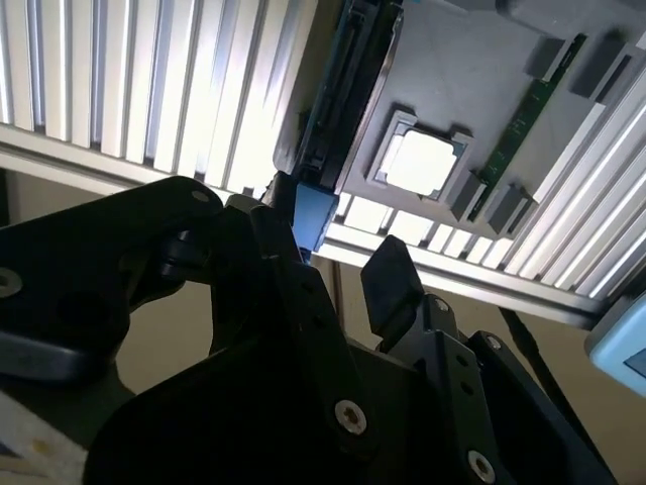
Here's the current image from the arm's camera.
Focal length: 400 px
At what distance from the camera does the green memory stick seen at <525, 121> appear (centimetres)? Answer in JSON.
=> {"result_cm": 27.3}
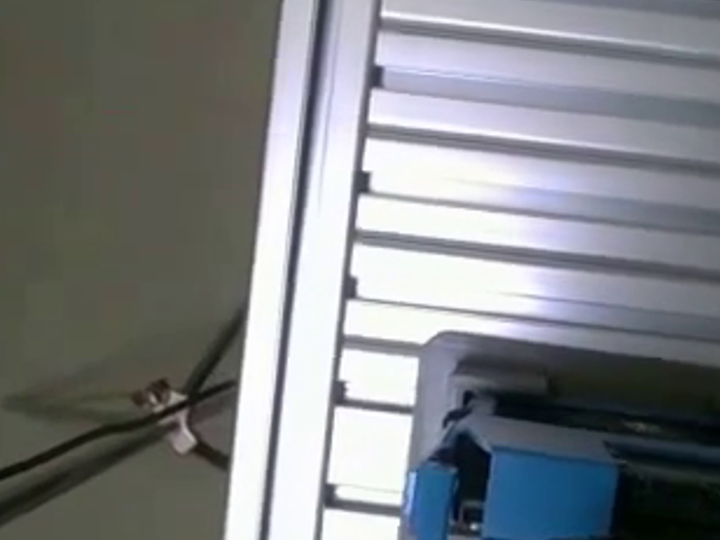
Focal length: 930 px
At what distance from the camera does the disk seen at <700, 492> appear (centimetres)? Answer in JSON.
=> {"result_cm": 18.7}
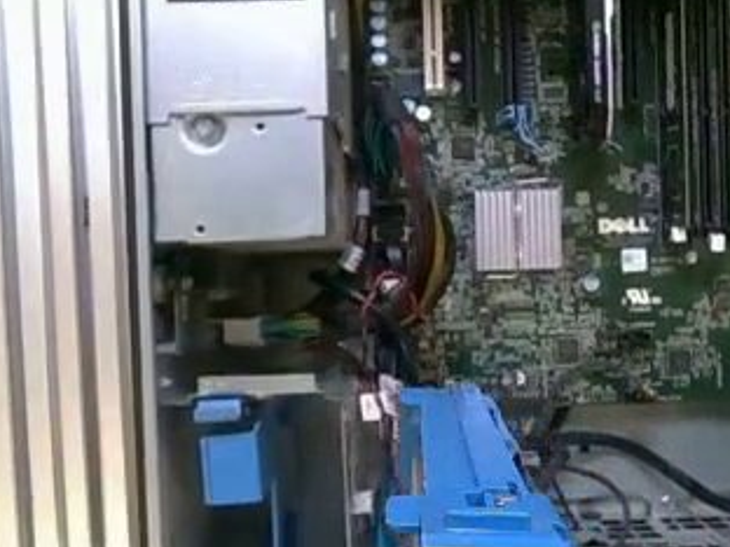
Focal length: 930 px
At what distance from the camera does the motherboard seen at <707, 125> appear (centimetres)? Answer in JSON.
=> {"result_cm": 49.0}
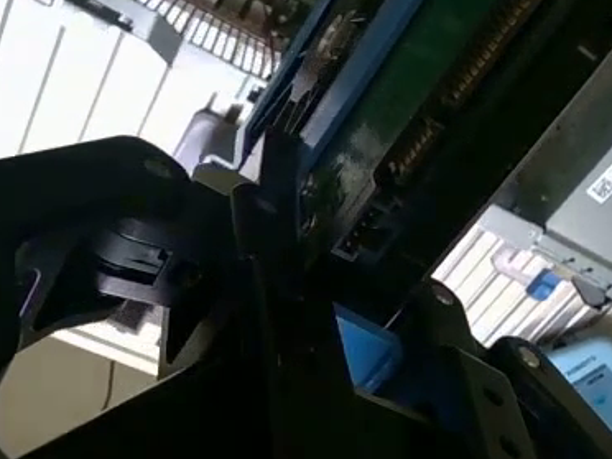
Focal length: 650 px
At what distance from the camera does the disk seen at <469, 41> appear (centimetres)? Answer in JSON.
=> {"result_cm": 10.6}
